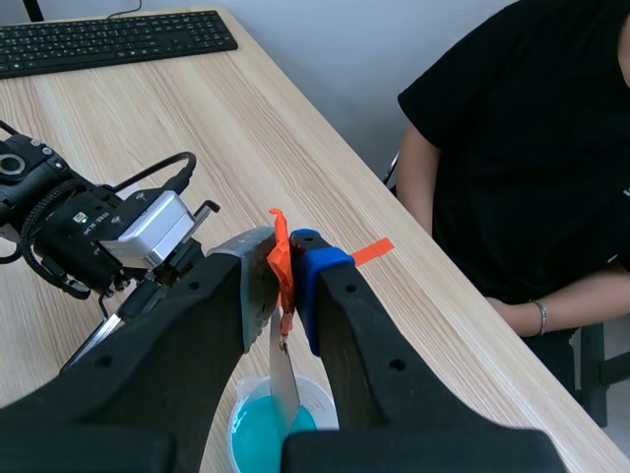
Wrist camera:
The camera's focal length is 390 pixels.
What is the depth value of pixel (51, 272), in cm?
Approx. 26.4 centimeters
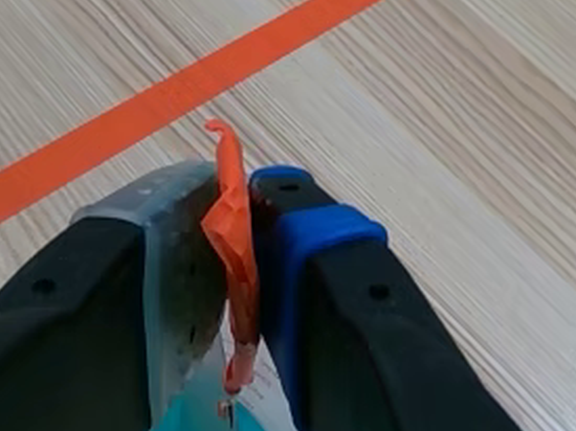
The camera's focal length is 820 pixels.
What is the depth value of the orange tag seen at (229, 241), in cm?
Approx. 11.3 centimeters
